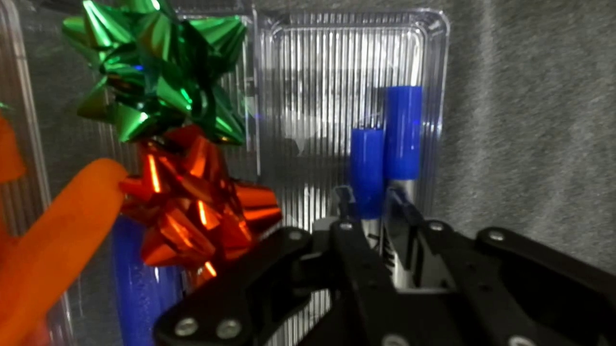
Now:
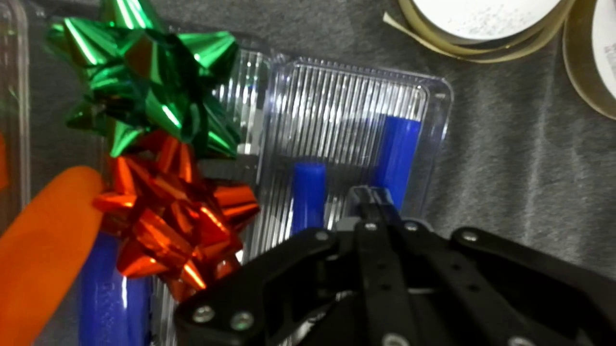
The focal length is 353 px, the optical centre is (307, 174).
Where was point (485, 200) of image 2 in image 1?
[603, 133]
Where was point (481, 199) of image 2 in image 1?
[598, 132]
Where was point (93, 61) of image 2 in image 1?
moved
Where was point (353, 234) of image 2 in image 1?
on the gripper
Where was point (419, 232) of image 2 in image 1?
on the gripper
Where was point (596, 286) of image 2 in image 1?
on the gripper
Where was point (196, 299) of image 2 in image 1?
on the gripper
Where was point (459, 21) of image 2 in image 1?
out of view
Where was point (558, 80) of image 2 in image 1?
out of view
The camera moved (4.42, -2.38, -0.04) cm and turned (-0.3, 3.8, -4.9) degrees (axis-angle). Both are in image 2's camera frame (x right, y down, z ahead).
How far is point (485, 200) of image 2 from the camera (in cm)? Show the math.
In image 1: (603, 133)
Lens distortion: small
Without the rotation = (603, 133) rotated by (0.3, -3.8, 4.9) degrees = (568, 156)
Parallax in x = 568 - 485 = 83 px
Pixels from centre = 568 - 307 = 261 px
Depth = (focal length × move right - pixels from centre × move ahead) / parallax = (353 × 4.42 - 261 × (-0.04)) / 83 = (1560.26 - (-10.44)) / 83 = 1570.7 / 83 = 18.9 cm
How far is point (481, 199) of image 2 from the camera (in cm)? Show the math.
In image 1: (598, 132)
Lens distortion: small
Without the rotation = (598, 132) rotated by (0.3, -3.8, 4.9) degrees = (563, 155)
Parallax in x = 563 - 481 = 82 px
Pixels from centre = 563 - 307 = 256 px
Depth = (focal length × move right - pixels from centre × move ahead) / parallax = (353 × 4.42 - 256 × (-0.04)) / 82 = (1560.26 - (-10.24)) / 82 = 1570.5 / 82 = 19.2 cm
